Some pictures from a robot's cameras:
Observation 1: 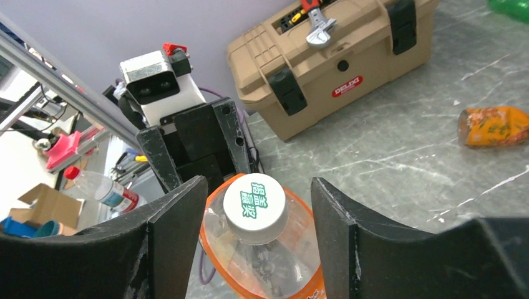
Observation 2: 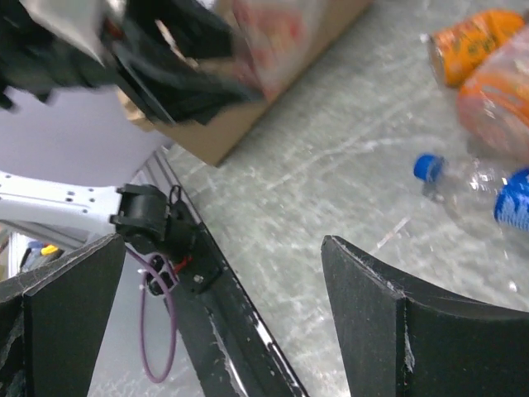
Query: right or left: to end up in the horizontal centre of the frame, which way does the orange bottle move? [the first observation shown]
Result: Left
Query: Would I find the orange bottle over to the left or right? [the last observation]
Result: Right
